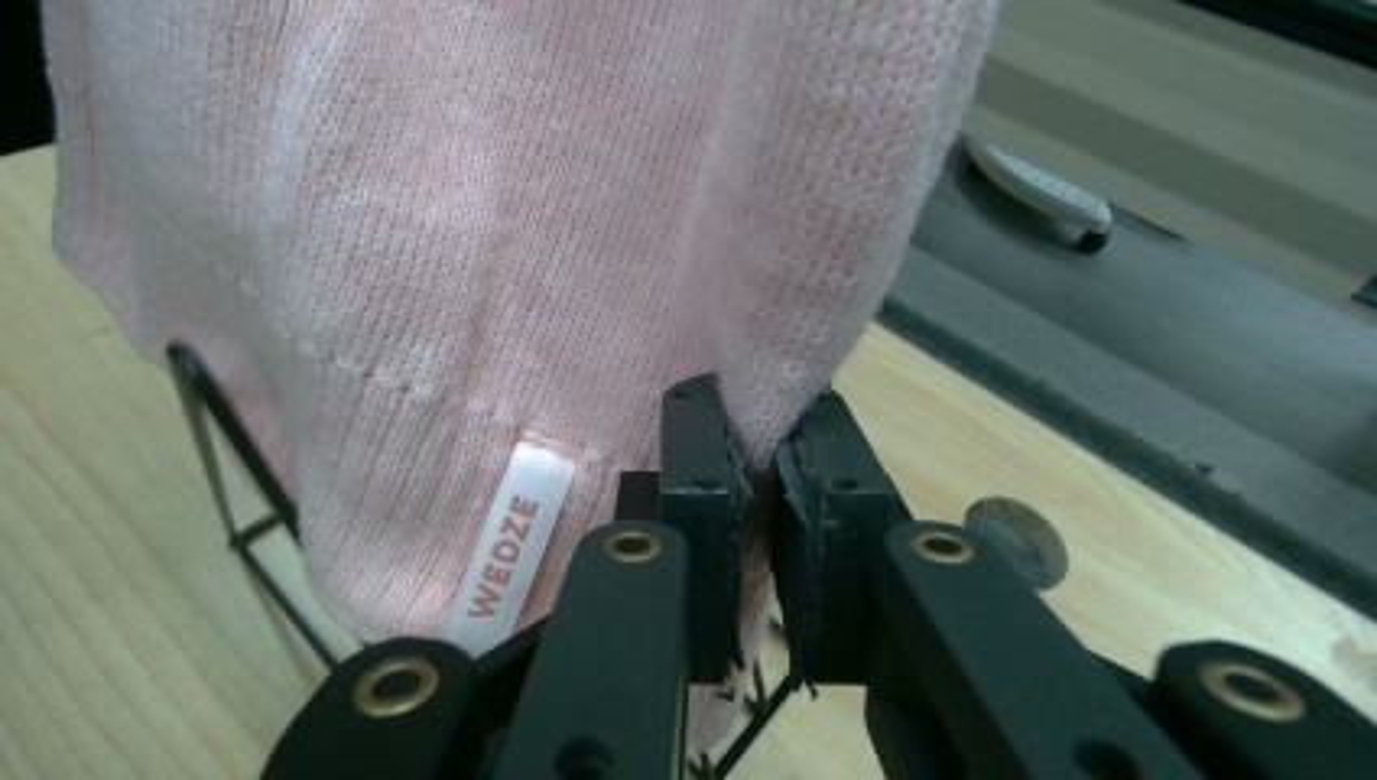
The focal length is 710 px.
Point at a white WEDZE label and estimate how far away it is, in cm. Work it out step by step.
Location: (517, 550)
Edge pixels: (482, 537), (539, 560)
Size in the image = sqrt((539 - 482)^2 + (560 - 537)^2) = 61 px
Physical size ≈ 1.3 cm
Distance = focal length * physical size / size in the image = 710 * 1.3 / 61 = 15.1 cm
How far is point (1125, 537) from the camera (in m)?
0.338
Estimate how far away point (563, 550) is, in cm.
14.4
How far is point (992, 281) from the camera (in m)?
1.480
